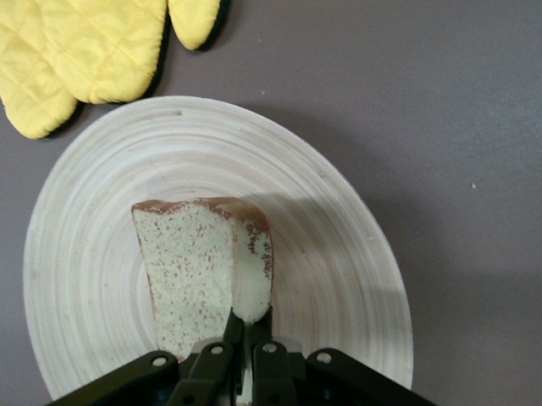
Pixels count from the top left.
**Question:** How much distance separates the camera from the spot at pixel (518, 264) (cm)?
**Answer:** 18.7 centimeters

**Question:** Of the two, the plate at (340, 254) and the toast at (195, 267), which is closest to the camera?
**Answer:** the toast

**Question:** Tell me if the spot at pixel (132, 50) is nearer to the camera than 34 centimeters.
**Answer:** yes

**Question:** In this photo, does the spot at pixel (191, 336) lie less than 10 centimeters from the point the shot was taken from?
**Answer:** no

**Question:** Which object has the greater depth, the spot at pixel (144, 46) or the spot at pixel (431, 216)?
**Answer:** the spot at pixel (144, 46)

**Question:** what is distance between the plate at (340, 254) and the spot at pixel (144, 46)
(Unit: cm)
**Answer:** 20.9 centimeters

